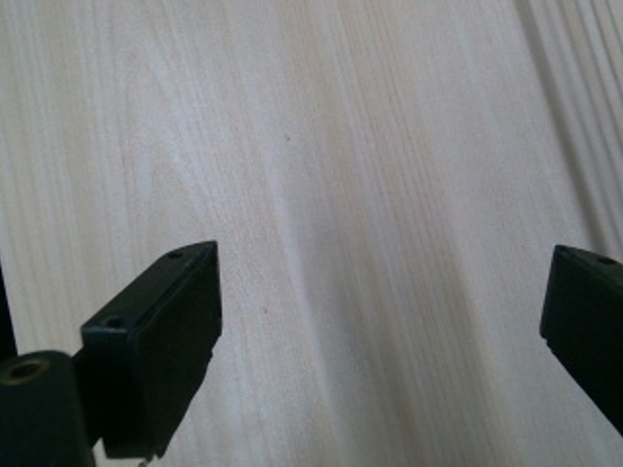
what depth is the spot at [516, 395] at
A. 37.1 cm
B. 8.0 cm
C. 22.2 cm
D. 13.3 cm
D
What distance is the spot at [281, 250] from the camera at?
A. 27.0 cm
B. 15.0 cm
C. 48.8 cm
B
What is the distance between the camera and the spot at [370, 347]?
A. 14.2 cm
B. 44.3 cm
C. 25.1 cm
A
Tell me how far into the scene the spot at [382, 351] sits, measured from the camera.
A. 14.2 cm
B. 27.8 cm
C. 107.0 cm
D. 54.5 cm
A
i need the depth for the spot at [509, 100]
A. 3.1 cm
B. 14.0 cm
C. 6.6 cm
B
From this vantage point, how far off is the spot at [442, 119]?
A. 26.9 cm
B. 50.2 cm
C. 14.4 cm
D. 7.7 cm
C
